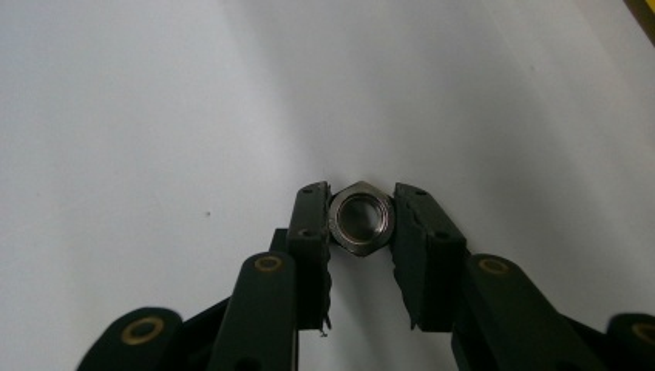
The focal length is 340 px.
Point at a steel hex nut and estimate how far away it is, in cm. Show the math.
Position in the image: (360, 215)
Endpoints: (361, 183), (361, 255)
Span in pixels = 255 − 183 = 72 px
Physical span ≈ 2.0 cm
Depth = focal length × physical span ÷ span in pixels = 340 × 2.0 ÷ 72 = 9.4 cm
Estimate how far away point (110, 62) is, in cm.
13.1
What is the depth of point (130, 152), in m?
0.123
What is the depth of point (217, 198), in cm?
11.7
